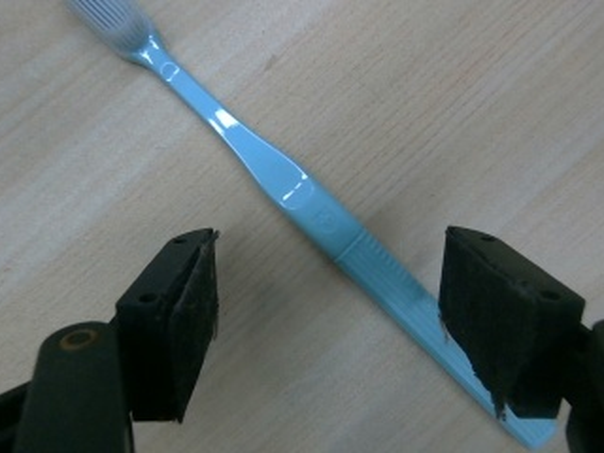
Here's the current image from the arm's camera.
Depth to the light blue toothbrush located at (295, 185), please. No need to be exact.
Roughly 11 cm from the viewpoint.
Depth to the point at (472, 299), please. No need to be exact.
Roughly 8 cm from the viewpoint.
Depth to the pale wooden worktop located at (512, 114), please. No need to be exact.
Roughly 12 cm from the viewpoint.
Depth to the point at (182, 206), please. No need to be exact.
Roughly 11 cm from the viewpoint.
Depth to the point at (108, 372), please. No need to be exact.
Roughly 6 cm from the viewpoint.
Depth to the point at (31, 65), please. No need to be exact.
Roughly 11 cm from the viewpoint.
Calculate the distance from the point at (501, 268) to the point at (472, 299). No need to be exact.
Around 1 cm.
